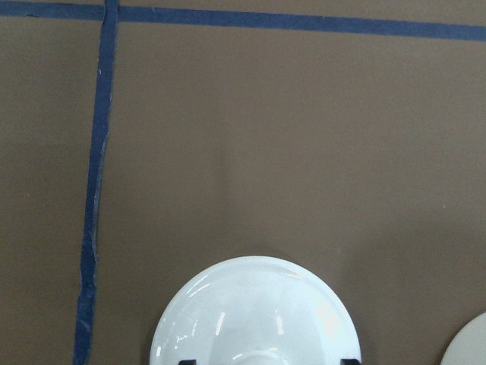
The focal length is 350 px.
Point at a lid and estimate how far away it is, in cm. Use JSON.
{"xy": [254, 311], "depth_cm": 19.2}
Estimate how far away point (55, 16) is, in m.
0.209
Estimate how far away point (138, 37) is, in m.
0.209
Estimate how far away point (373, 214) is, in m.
0.203
